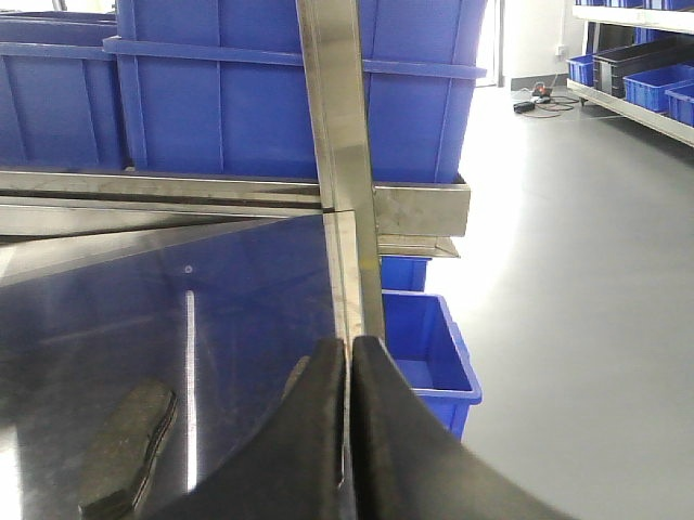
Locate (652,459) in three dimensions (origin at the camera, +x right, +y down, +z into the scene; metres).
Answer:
(0.745, 0.529, 1.321)

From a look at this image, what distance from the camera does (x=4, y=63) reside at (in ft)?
2.282

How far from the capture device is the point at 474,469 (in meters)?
0.070

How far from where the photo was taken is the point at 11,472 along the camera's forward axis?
1.050 feet

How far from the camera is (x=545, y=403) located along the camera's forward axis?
152.3 centimetres

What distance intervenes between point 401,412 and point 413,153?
0.664 meters

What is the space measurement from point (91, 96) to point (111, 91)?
0.088 feet

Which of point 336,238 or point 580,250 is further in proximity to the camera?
point 580,250

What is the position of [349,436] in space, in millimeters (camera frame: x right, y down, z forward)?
(1, 38, 105)

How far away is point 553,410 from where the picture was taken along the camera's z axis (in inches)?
59.02

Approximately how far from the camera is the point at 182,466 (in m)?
0.316

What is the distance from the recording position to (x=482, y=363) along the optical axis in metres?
1.703

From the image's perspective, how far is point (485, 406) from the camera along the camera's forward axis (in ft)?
5.029

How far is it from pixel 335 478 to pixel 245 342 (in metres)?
0.364

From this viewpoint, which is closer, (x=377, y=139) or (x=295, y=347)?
(x=295, y=347)

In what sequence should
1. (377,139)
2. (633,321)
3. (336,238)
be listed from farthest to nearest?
(633,321) → (377,139) → (336,238)

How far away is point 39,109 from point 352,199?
1.470ft

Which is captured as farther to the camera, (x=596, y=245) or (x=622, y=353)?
(x=596, y=245)

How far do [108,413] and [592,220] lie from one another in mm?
2538

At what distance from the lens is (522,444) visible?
1404 millimetres

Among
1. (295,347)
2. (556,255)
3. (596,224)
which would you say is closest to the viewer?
(295,347)

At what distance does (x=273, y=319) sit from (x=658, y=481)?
48.75 inches

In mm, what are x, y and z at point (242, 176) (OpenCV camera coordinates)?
(-142, -92, 730)
